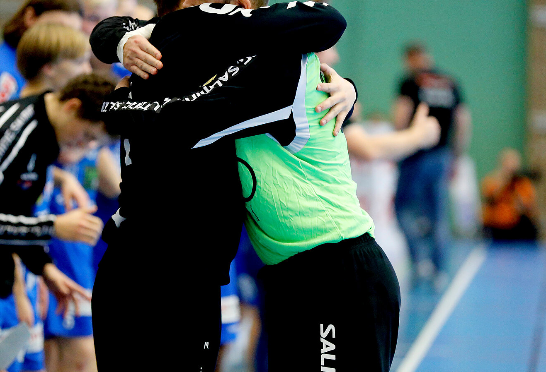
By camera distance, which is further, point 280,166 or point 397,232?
point 397,232

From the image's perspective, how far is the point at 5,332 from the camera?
19.0 feet

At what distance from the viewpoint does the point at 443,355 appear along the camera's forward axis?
1105 cm

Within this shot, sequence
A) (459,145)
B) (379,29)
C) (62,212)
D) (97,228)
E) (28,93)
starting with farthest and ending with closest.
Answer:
(379,29), (459,145), (62,212), (28,93), (97,228)

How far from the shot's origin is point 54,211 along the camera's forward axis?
7648mm

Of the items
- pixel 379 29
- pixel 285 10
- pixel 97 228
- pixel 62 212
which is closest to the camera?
pixel 285 10

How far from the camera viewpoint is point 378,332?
3.83 m

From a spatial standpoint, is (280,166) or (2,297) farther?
(2,297)

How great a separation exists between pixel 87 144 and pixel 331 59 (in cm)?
140

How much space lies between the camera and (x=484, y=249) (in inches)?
915

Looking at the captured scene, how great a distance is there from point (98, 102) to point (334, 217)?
5.80 feet

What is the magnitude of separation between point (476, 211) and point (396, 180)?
24.8 feet

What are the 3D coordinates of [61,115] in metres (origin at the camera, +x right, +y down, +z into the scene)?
(-0.71, -0.24, 5.56)

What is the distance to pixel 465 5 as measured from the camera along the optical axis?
26965 mm

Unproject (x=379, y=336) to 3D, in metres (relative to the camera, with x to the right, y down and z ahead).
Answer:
(0.25, 0.35, 3.84)

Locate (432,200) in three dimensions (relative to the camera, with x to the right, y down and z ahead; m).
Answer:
(1.61, 0.14, 16.70)

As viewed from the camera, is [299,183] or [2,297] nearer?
[299,183]

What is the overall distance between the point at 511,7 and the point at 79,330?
20.6 metres

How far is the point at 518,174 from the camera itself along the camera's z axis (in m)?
24.3

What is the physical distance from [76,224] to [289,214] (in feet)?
5.22

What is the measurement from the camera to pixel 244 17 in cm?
364

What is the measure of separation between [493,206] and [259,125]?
2124 cm

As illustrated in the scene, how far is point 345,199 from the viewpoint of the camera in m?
3.95
